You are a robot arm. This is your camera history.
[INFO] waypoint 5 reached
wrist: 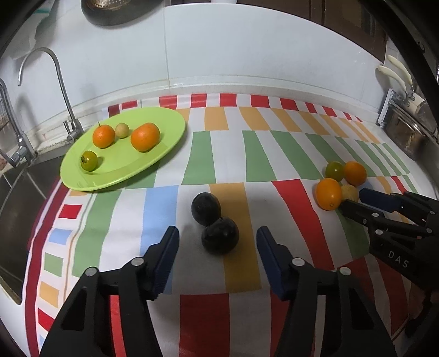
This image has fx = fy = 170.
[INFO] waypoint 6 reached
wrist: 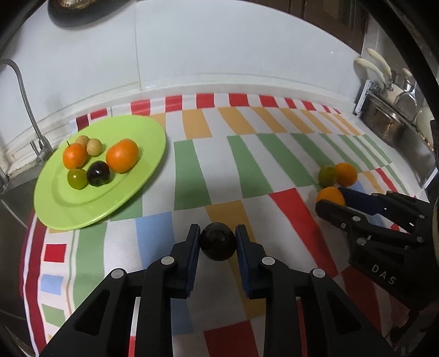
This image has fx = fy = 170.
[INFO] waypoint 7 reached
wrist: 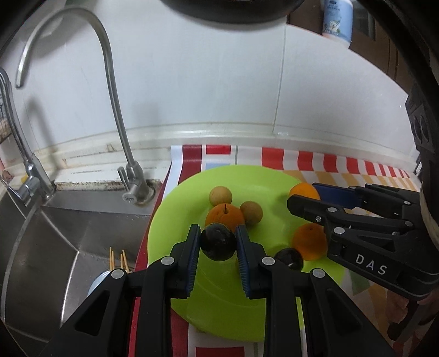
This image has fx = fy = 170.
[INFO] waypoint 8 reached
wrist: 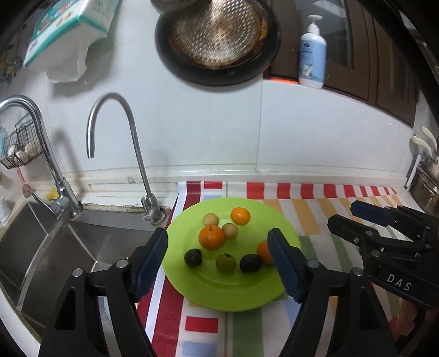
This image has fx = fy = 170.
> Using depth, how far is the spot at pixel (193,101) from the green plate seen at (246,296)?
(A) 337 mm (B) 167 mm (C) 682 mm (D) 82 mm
(A)
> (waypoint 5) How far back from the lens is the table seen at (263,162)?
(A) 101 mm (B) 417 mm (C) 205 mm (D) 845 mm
(C)
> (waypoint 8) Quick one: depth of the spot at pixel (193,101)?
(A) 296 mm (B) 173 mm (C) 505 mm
(A)
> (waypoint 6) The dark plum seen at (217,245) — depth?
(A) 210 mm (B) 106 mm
(B)
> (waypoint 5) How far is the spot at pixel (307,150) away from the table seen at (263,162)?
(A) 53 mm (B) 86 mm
(B)
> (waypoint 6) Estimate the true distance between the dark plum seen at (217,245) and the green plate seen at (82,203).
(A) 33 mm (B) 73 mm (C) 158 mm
(C)
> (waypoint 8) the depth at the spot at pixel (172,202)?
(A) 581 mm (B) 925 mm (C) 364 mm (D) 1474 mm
(C)
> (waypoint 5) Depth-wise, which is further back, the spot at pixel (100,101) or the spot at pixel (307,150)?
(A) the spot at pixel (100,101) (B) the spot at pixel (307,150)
(A)
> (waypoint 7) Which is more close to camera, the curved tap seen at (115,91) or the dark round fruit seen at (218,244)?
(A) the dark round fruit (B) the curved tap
(A)
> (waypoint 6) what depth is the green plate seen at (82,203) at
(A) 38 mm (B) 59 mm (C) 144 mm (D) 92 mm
(C)
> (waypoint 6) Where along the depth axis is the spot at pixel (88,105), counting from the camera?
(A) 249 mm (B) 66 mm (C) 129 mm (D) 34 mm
(A)
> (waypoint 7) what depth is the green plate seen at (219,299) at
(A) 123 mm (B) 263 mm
(A)
